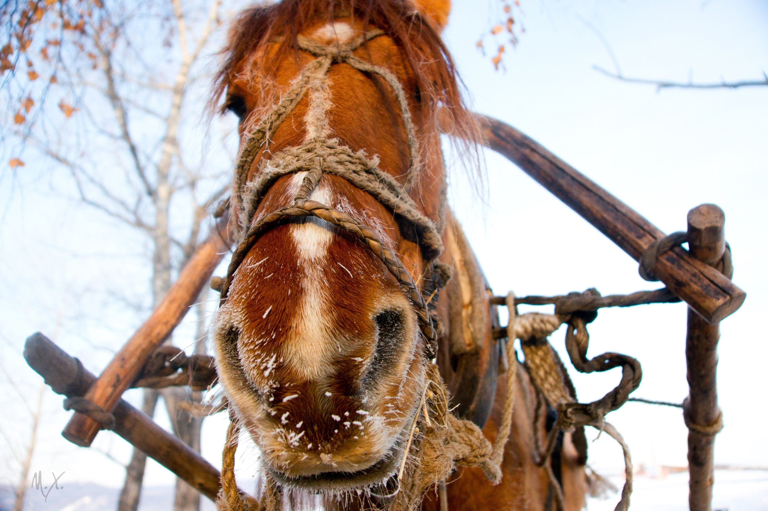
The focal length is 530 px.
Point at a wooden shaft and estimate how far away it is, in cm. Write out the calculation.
Location: (617, 223)
Edges: (477, 117), (735, 310)
Span in pixels = √((735 - 477)² + (310 - 117)²) = 322 px
Real span ≈ 57.9 cm
Depth = focal length · real span / span in pixels = 530 · 57.9 / 322 = 95.3 cm
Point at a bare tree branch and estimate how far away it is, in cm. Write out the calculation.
Location: (121, 112)
Edges: (95, 37), (150, 195)
Span in pixels = √((150 - 95)² + (195 - 37)²) = 167 px
Real span ≈ 98.6 cm
Depth = focal length · real span / span in pixels = 530 · 98.6 / 167 = 312.9 cm
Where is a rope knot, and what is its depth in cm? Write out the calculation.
Location: (657, 252)
Edges: (640, 275), (680, 231)
Span in pixels = √((680 - 640)² + (275 - 231)²) = 59 px
Real span ≈ 9.6 cm
Depth = focal length · real span / span in pixels = 530 · 9.6 / 59 = 86.2 cm
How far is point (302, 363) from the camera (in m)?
0.486
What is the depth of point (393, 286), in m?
0.550
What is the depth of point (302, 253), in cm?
52.5
